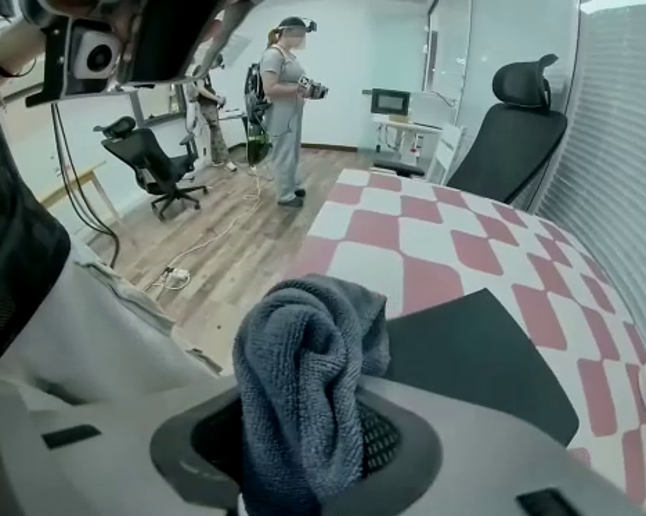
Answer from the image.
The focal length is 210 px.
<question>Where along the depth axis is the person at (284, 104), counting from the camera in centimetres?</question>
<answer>127.2</answer>
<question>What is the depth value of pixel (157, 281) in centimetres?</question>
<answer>110.5</answer>
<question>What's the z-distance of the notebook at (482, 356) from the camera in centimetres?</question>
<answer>12.6</answer>
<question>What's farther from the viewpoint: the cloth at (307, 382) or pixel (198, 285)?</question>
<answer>pixel (198, 285)</answer>
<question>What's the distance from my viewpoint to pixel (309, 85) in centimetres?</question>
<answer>117.4</answer>
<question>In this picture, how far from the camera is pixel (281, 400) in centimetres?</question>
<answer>5.8</answer>
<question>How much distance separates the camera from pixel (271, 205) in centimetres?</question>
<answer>190.9</answer>
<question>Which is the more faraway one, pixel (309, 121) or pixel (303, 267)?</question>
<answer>pixel (309, 121)</answer>
